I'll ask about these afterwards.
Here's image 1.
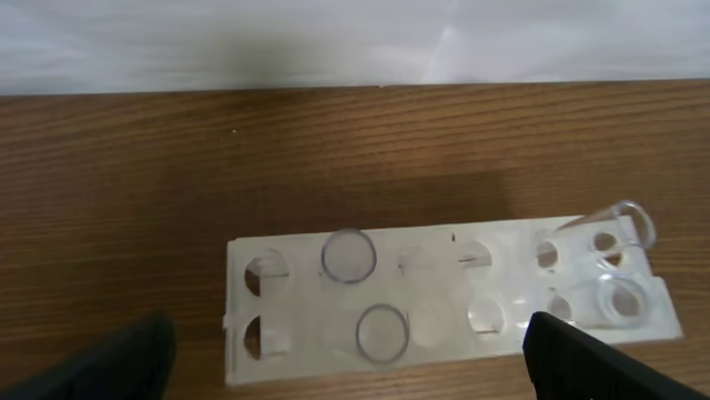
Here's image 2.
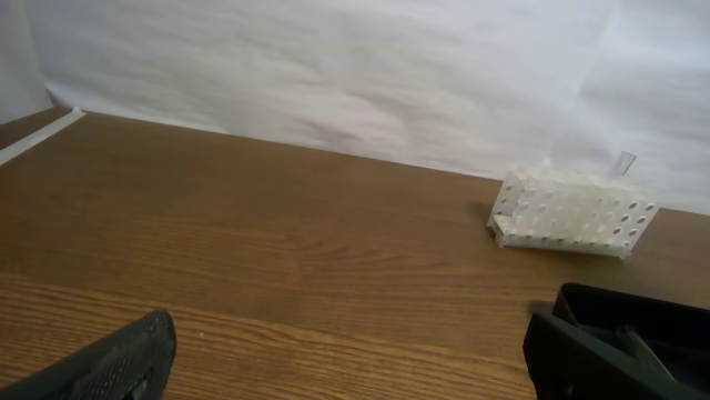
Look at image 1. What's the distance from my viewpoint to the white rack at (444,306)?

It's 5.8in away.

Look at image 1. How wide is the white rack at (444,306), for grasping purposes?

About 2.2in.

